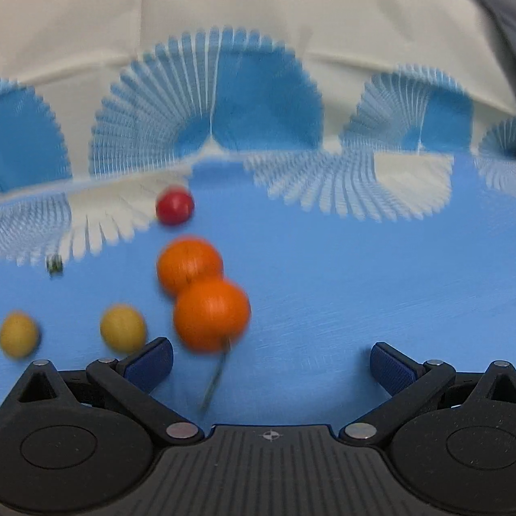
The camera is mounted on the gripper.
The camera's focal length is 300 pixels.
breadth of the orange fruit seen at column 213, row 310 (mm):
38
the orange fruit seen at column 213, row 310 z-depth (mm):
135
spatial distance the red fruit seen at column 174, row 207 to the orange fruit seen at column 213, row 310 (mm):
115
